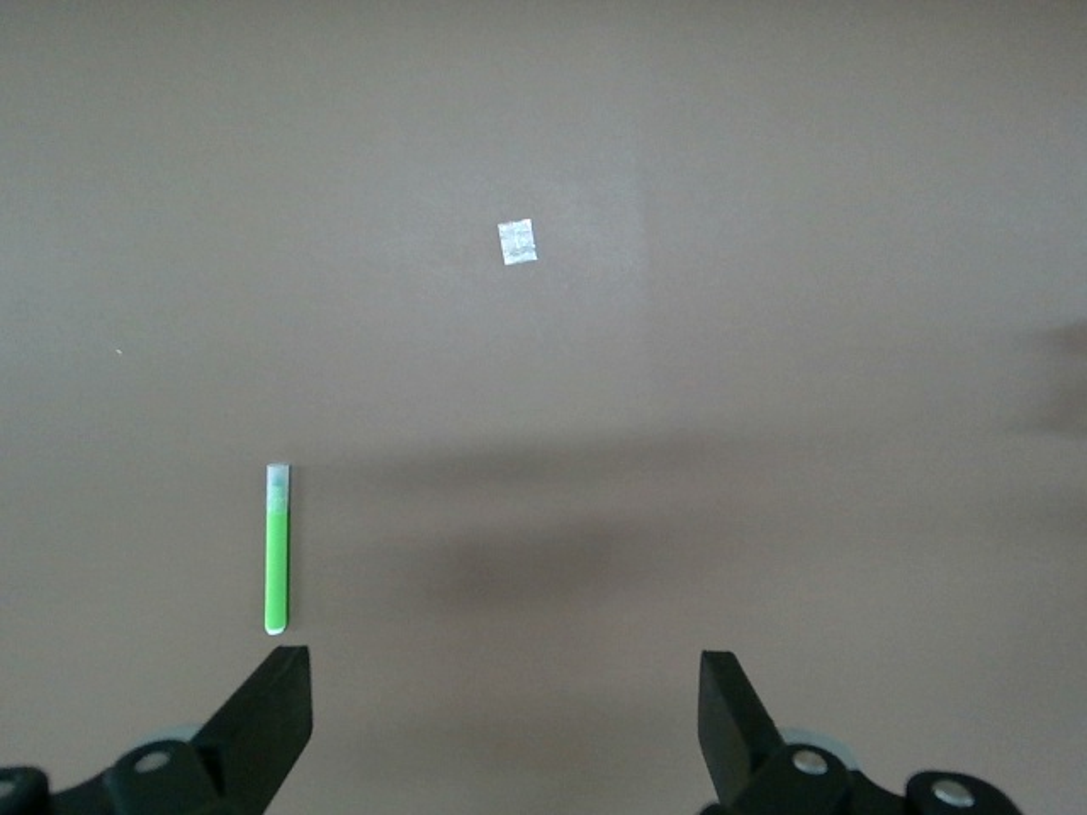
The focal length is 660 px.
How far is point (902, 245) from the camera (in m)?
0.478
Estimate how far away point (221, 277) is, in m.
0.473
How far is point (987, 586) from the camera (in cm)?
51.3
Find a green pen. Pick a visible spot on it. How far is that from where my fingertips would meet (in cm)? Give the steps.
Where the fingertips would meet: at (507, 663), depth ≈ 16.4 cm
Green pen: at (277, 527), depth ≈ 49.7 cm
Forward = object depth - fingertip depth = 49.7 - 16.4 = 33.3 cm
Right of the fingertips ≈ -19.5 cm
Down from the fingertips ≈ 2.3 cm
Total distance = √(forward² + right² + down²) = √(33.3² + (-19.5)² + 2.3²) = 38.7 cm
